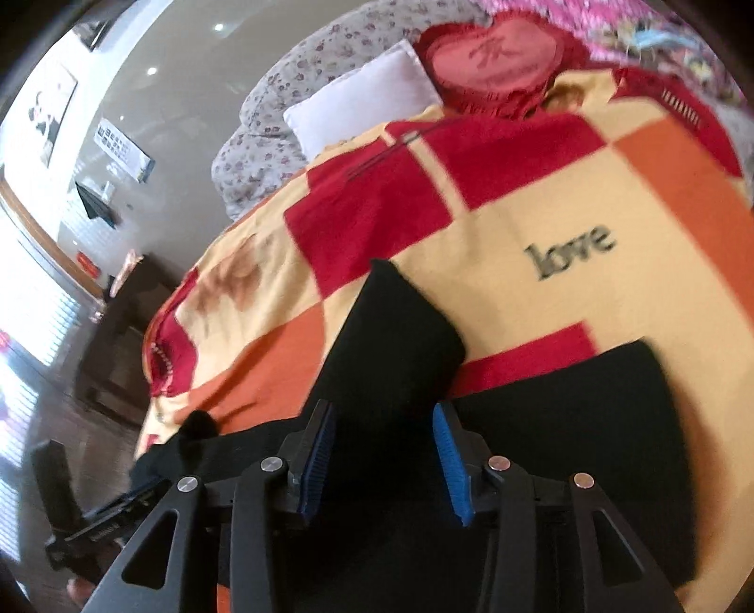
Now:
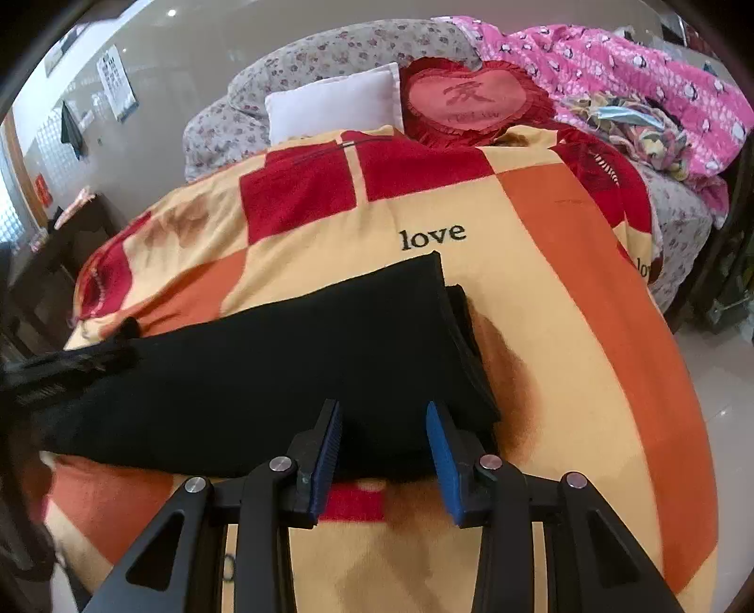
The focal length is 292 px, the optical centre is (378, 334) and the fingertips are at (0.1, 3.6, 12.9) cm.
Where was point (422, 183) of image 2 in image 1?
[528, 172]
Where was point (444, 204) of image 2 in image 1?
[566, 198]
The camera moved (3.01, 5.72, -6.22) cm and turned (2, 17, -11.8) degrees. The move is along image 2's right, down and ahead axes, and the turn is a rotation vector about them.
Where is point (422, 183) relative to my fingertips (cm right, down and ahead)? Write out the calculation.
Same point in image 1: (528, 172)
Lens distortion: large, but it mostly cancels out here
Without the rotation = (528, 172) rotated by (-2, -17, 11.8) degrees = (454, 223)
Disparity in y = 223 - 183 = 40 px
Pixels from centre = 223 - 334 = -111 px
Depth = (focal length * move down - pixels from centre * move ahead) / disparity = (292 * 5.72 - (-111) * (-6.22)) / 40 = (1670.24 - 690.42) / 40 = 979.82 / 40 = 24.5 cm
Right of the camera ≈ 4.1 cm
Down from the camera ≈ -14.2 cm
Offset = (right, down, depth) - fingertips = (4.1, -14.2, 24.5) - (0.1, 3.6, 12.9) = (4.0, -17.8, 11.6) cm
Between the fingers? no
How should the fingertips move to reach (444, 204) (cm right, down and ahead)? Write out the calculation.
Same point in image 1: (566, 198)
Lens distortion: large, but it mostly cancels out here
Without the rotation = (566, 198) rotated by (-2, -17, 11.8) degrees = (478, 254)
Disparity in y = 254 - 204 = 50 px
Pixels from centre = 254 - 334 = -80 px
Depth = (focal length * move down - pixels from centre * move ahead) / disparity = (292 * 5.72 - (-80) * (-6.22)) / 50 = (1670.24 - 497.6) / 50 = 1172.64 / 50 = 23.5 cm
Right of the camera ≈ 5.8 cm
Down from the camera ≈ -11.5 cm
Offset = (right, down, depth) - fingertips = (5.8, -11.5, 23.5) - (0.1, 3.6, 12.9) = (5.7, -15.1, 10.6) cm
Between the fingers? no
